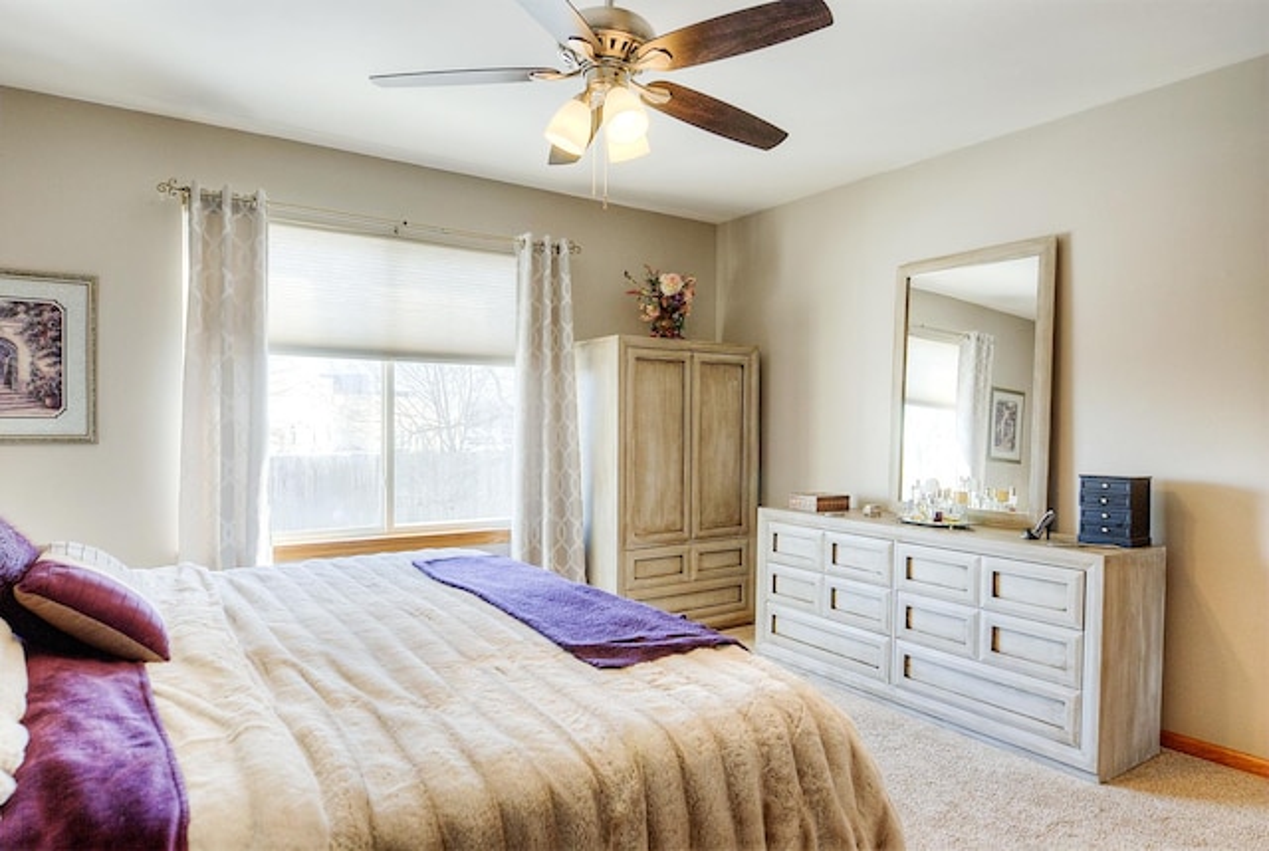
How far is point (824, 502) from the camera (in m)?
3.932
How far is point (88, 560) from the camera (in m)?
2.111
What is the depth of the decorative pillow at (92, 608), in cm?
170.7
